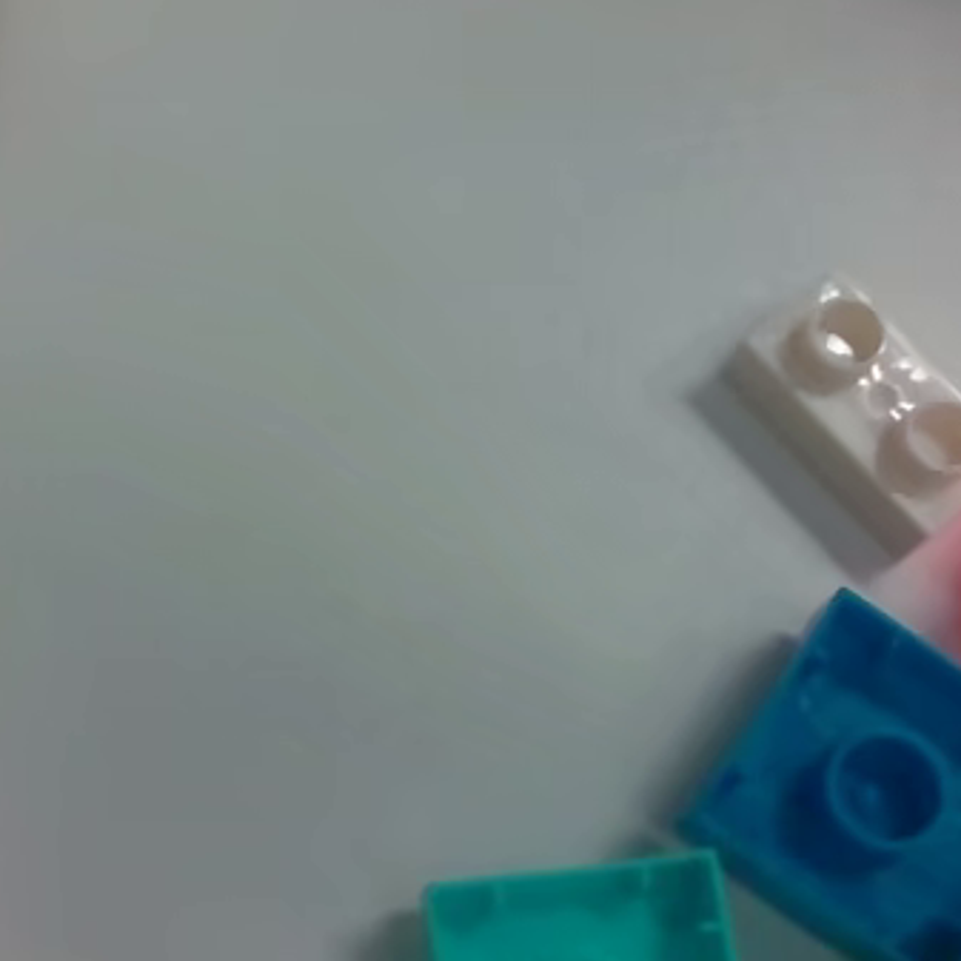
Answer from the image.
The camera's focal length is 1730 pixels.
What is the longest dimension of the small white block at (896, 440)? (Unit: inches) 1.2 in.
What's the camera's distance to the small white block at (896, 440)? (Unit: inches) 7.7 in.
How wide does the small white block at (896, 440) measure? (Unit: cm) 1.7 cm.
